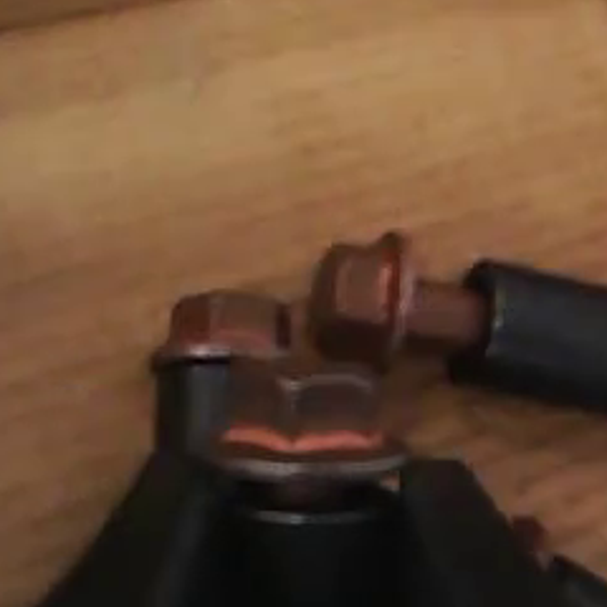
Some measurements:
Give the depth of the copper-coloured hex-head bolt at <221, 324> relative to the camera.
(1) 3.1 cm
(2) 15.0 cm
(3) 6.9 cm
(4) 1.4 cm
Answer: 2
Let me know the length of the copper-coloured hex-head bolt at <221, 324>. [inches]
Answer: 0.6 in.
